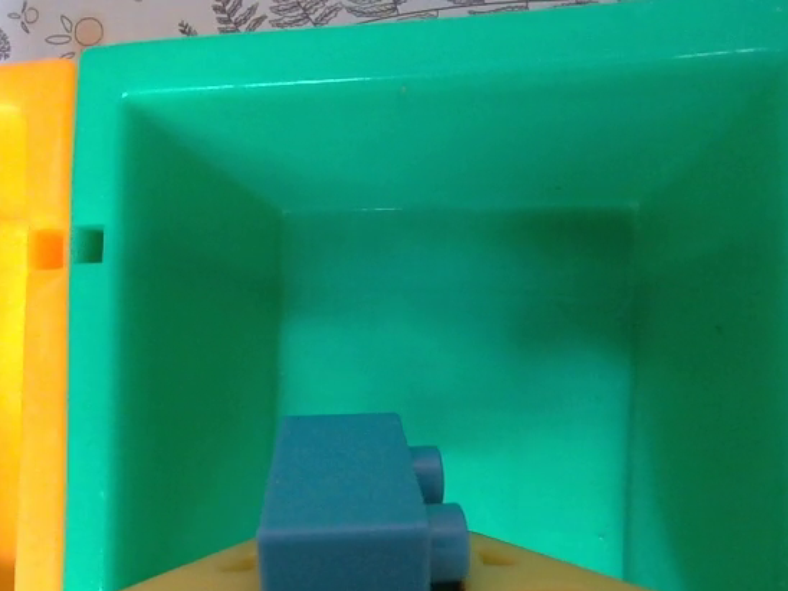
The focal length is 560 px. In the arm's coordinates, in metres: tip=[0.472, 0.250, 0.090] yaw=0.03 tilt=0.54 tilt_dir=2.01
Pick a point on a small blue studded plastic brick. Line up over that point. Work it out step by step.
Small blue studded plastic brick: pixel (340, 552)
Going straight down, the gripper lands at: (368, 558)
Error right in the image ≈ 0.004 m
Error up in the image ≈ 0.012 m
Image right, in the arm's axes = (cos(yaw), sin(yaw)) = (cos(0.03), sin(0.03)) = (1.000, 0.030)
Image up, in the arm's axes = (-sin(yaw), cos(yaw)) = (-0.030, 1.000)
Move = error right × image right + error up × image up = 0.004 × (1.000, 0.030) + 0.012 × (-0.030, 1.000) = (0.004, 0.012) m
New position = tip + move = (0.472, 0.250) + (0.004, 0.012) = (0.476, 0.262) m
Length of the move = √(0.004² + 0.012²) = 0.013 m
Already lined up (within 0.02 m)? 0.013 < 0.02, so yes
